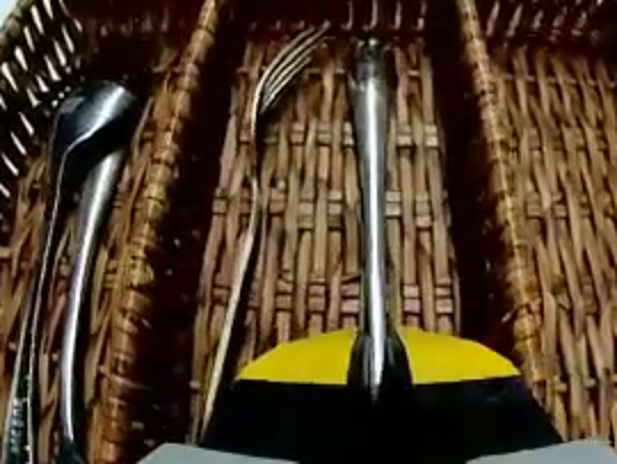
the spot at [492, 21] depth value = 6.5 inches.
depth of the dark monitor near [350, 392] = Not in view.
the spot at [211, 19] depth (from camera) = 5.4 inches.
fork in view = Yes.
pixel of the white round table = No white round table visible.
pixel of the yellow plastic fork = Not visible.
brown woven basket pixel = [17, 58]
